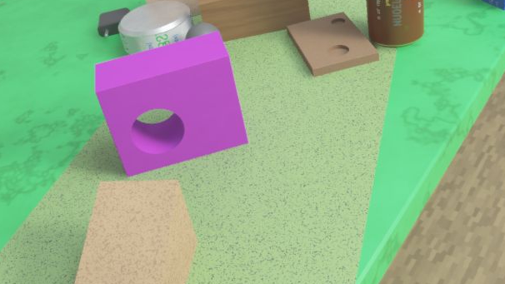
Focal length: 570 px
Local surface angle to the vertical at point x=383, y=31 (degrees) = 0°
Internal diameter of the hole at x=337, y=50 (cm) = 2.2cm
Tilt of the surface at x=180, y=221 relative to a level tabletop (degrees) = 90°
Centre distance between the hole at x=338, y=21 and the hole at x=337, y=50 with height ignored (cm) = 6.2cm
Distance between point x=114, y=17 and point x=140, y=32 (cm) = 11.2cm
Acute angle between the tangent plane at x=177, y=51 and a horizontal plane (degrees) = 0°
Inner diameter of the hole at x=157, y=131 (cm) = 4.3cm
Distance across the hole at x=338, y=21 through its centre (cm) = 1.5cm
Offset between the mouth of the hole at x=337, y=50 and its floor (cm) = 0.4cm
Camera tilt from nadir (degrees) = 52°
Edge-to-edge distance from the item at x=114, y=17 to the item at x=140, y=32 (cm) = 1.5cm
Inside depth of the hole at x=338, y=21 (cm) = 0.4cm
